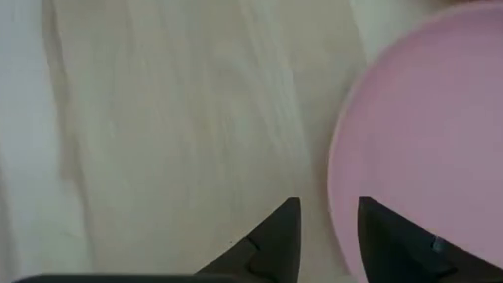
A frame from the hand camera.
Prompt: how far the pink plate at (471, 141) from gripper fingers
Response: 127 millimeters

